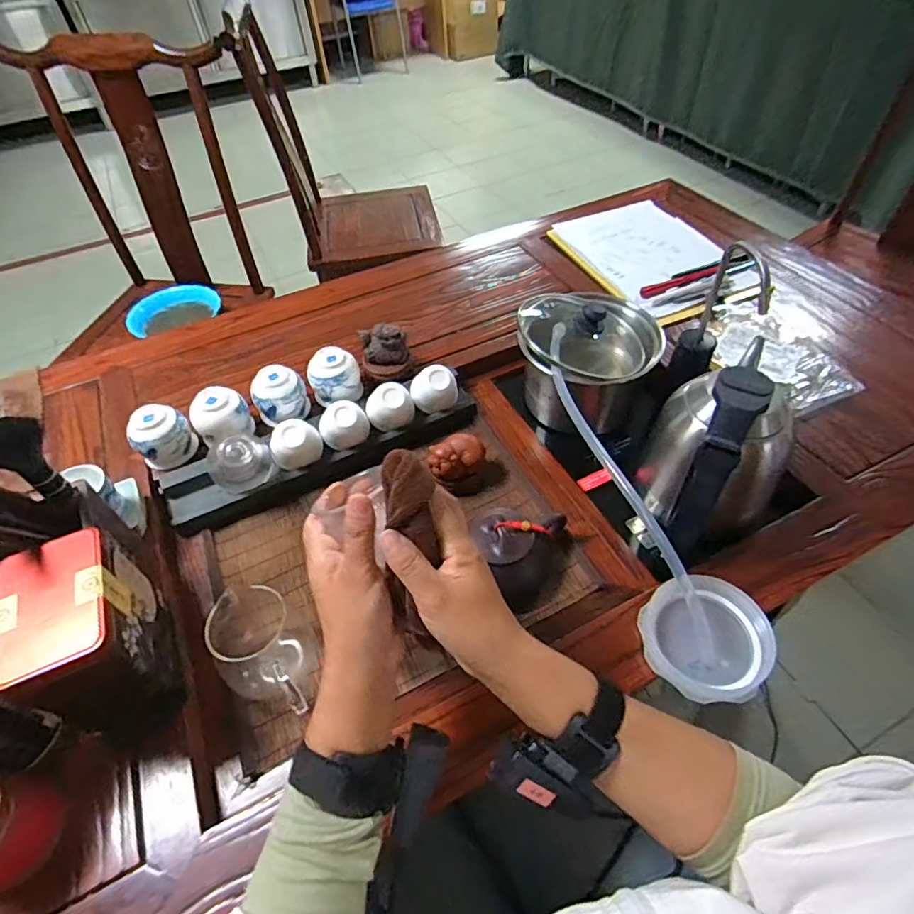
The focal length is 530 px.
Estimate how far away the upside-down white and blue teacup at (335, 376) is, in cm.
70.9
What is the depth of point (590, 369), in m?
0.619
